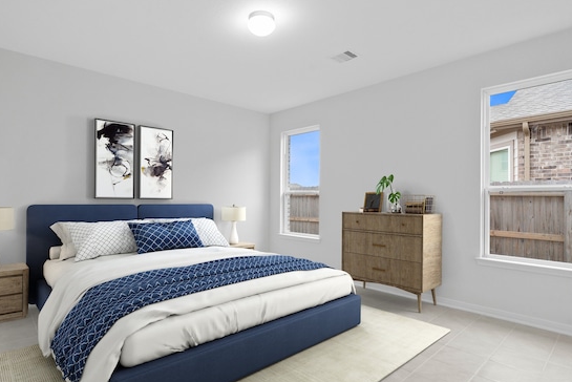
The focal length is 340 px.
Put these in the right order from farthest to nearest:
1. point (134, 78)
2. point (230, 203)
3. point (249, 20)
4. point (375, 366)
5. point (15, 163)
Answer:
point (230, 203) > point (134, 78) > point (15, 163) > point (249, 20) > point (375, 366)

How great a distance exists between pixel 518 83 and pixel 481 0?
44.4 inches

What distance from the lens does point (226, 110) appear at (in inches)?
208

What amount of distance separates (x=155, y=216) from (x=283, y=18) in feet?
9.07

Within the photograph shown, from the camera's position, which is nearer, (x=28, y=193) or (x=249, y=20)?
(x=249, y=20)

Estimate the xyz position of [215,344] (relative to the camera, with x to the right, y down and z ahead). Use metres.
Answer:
(-0.41, 0.90, 1.96)

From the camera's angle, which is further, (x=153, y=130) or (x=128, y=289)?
(x=153, y=130)

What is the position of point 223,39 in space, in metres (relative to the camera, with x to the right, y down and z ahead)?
(-0.58, -1.40, 3.19)

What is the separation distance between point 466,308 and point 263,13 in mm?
3427

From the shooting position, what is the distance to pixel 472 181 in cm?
357

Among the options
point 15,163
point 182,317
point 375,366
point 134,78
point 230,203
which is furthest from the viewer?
point 230,203

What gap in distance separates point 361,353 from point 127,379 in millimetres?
1625

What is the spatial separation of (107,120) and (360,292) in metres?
3.69

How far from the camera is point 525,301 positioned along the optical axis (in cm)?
319

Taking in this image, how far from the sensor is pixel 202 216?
4773 mm

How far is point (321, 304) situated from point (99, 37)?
307 cm

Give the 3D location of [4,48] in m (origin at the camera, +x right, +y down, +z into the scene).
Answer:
(-2.78, -1.40, 3.37)

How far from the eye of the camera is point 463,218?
143 inches

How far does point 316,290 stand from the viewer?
268 cm

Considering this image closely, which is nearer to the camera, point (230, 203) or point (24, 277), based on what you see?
point (24, 277)

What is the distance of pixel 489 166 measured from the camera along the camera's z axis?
11.6ft

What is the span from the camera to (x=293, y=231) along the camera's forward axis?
5702 millimetres

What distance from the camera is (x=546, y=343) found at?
2.75m
